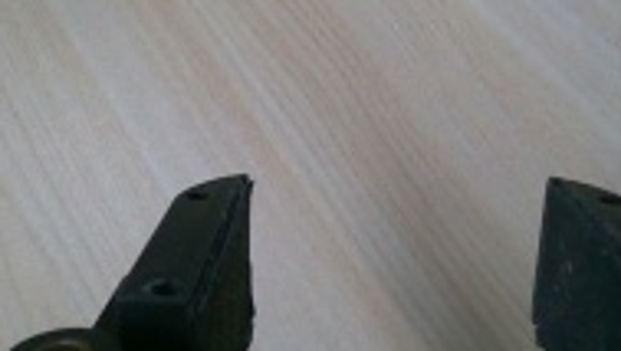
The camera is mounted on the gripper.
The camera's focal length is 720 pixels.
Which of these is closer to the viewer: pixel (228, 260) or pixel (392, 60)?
pixel (228, 260)
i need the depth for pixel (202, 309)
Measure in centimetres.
7.4
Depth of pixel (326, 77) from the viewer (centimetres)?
16.8
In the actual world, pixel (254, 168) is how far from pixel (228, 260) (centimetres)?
8.1
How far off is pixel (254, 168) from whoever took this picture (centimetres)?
16.7
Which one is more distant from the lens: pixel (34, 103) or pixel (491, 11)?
pixel (34, 103)
